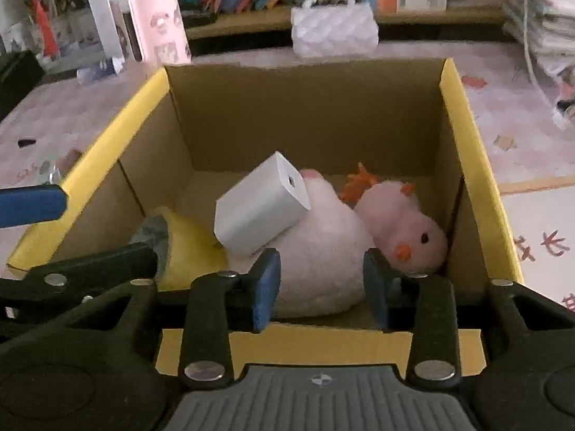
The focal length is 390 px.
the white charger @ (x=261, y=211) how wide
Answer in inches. 2.3 inches
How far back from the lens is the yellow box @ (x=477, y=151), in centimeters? 19.5 centimeters
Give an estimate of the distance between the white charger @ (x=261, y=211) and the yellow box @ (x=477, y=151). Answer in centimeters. 11.9 centimeters
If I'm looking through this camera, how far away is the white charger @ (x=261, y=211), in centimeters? 20.5 centimeters
